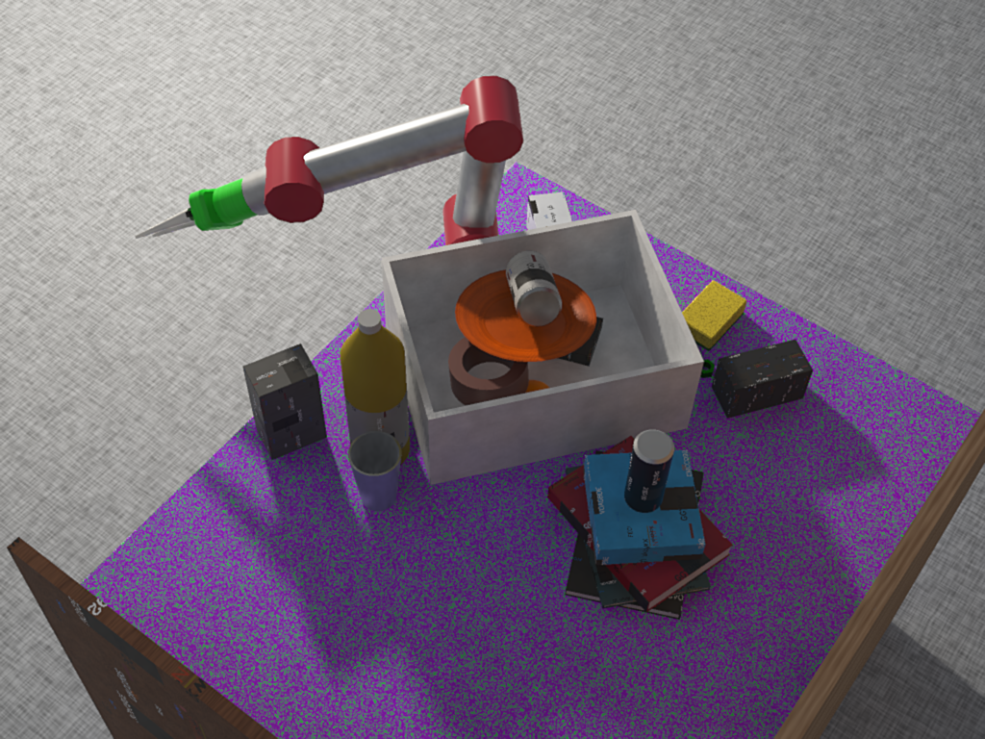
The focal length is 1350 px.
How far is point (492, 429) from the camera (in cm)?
190.1
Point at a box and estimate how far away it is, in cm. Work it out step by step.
Pixel: (286, 400)
Endpoints: (253, 414), (319, 388)
Span in pixels = sqrt((319 - 253)**2 + (414 - 388)**2) = 71 px
True span ~ 10.2 cm
Depth = focal length * true span / span in pixels = 1350 * 10.2 / 71 = 193.9 cm
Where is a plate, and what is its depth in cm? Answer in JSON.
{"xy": [510, 334], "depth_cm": 198.7}
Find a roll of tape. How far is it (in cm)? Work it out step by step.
Pixel: (483, 389)
Endpoints: (448, 364), (521, 393)
Span in pixels = sqrt((521 - 448)**2 + (393 - 364)**2) = 79 px
True span ~ 11.3 cm
Depth = focal length * true span / span in pixels = 1350 * 11.3 / 79 = 193.1 cm
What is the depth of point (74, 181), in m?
3.268
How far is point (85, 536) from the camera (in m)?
2.696
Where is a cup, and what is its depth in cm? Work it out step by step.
Pixel: (376, 460)
Endpoints: (374, 431), (374, 510)
Span in pixels = 510 - 431 = 79 px
True span ~ 11.8 cm
Depth = focal length * true span / span in pixels = 1350 * 11.8 / 79 = 201.6 cm
